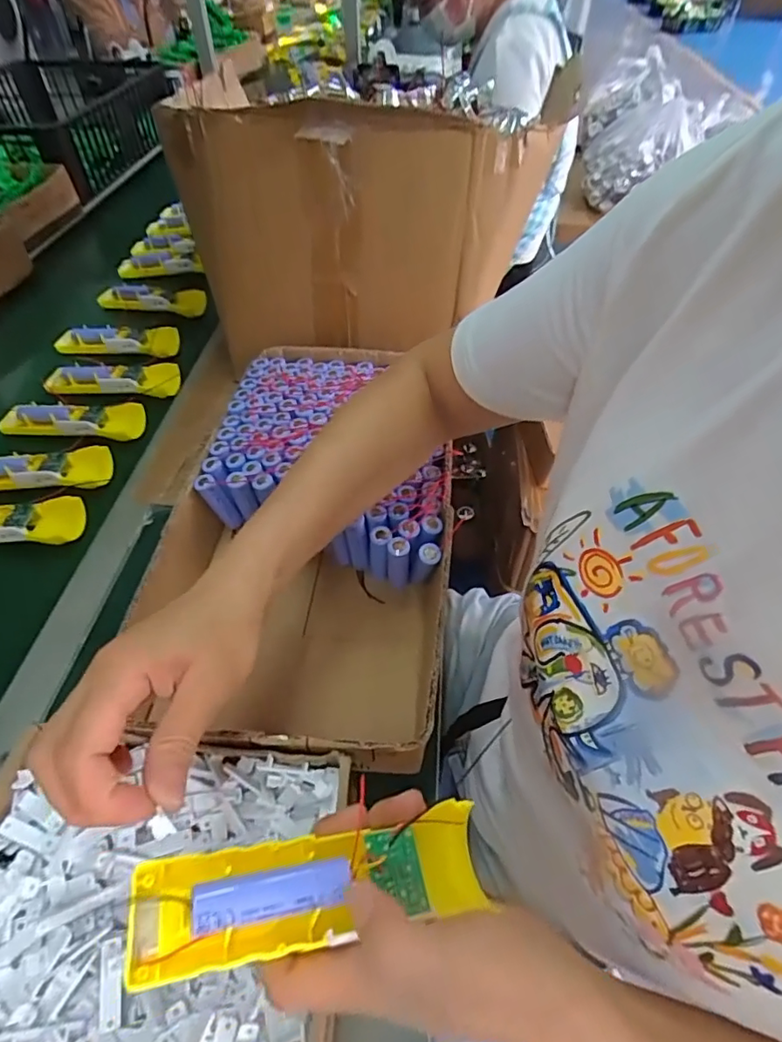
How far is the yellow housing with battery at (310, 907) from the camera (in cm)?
24.1
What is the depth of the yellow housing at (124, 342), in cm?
71.0
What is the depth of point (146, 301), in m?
0.77
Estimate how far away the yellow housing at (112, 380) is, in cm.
65.8
